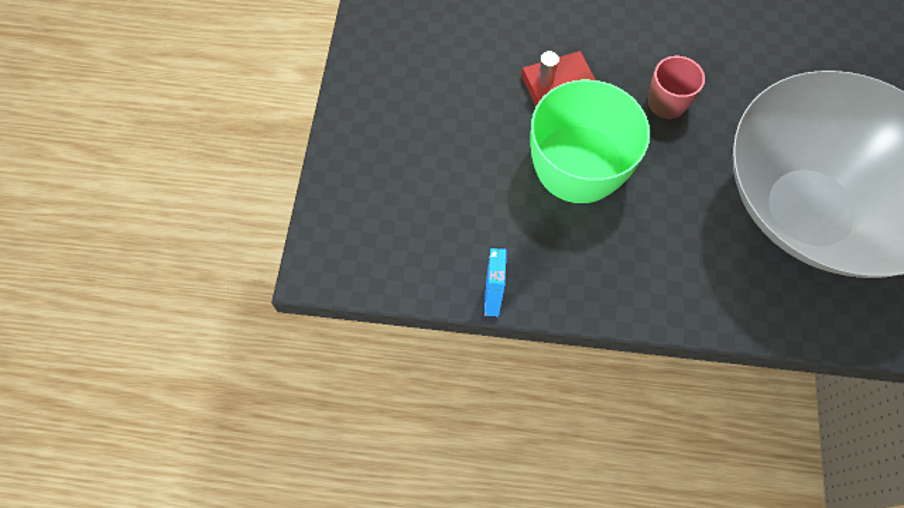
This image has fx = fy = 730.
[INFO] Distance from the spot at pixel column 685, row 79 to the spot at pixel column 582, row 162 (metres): 0.14 m
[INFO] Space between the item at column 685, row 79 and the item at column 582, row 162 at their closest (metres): 0.04 m
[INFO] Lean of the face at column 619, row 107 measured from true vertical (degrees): 6°
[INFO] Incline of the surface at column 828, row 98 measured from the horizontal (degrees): 58°
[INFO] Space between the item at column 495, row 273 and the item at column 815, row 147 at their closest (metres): 0.20 m
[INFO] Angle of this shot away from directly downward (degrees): 23°
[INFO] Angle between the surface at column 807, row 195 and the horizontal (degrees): 0°
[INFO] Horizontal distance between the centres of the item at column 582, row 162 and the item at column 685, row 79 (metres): 0.12 m
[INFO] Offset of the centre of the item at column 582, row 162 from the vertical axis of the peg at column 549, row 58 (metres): 0.09 m
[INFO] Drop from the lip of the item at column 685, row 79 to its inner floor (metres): 0.04 m
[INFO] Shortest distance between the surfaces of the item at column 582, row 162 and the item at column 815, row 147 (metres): 0.07 m
